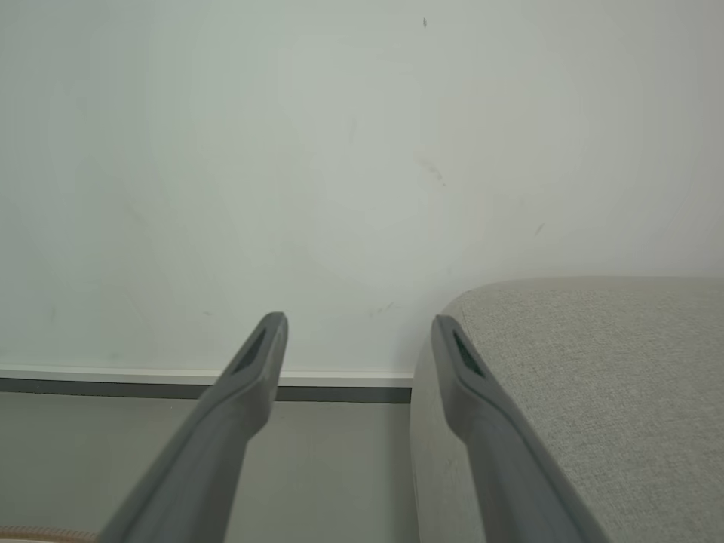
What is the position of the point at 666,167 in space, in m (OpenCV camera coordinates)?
(0.405, -0.140, 0.483)

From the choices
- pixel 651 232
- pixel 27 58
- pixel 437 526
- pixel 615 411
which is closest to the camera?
pixel 615 411

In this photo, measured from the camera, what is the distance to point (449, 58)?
442mm

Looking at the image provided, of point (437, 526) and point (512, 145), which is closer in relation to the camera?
point (437, 526)

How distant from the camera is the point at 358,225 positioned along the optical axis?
0.537 m

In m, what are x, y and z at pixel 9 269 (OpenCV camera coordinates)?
(-0.584, -0.004, 0.586)

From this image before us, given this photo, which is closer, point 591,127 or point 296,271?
point 591,127

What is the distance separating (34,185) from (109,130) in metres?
0.158

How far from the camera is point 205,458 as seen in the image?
0.063 metres

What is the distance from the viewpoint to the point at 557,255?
0.546 meters

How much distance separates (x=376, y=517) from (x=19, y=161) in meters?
0.717

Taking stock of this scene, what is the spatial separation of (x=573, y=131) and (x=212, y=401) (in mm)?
537

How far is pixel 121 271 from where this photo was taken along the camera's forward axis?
0.582m

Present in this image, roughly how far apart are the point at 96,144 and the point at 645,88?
2.317ft

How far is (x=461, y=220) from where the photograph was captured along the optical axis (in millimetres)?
529

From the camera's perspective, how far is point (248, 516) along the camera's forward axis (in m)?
0.497

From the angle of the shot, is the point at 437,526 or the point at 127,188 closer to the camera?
the point at 437,526

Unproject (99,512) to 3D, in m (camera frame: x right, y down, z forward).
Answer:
(-0.386, 0.351, 0.492)

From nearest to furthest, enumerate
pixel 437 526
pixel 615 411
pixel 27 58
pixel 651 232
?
1. pixel 615 411
2. pixel 437 526
3. pixel 27 58
4. pixel 651 232

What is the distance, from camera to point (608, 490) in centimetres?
19.1

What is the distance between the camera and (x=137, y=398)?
27.59 inches

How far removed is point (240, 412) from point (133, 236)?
1.909 feet

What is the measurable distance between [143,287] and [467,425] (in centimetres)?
64.2
